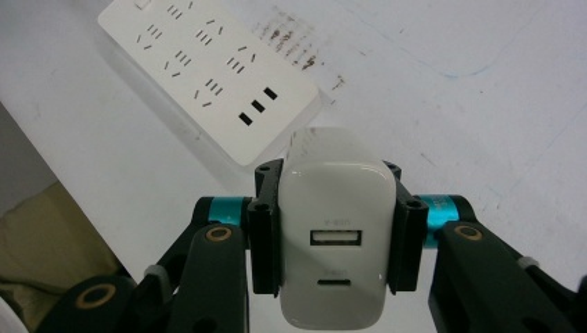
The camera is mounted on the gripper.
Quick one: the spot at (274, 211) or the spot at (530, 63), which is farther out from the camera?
spot at (530, 63)
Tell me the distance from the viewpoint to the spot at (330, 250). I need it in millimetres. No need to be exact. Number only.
80
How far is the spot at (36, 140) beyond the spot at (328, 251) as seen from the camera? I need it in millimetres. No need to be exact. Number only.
215
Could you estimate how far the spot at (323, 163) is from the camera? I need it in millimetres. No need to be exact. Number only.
74
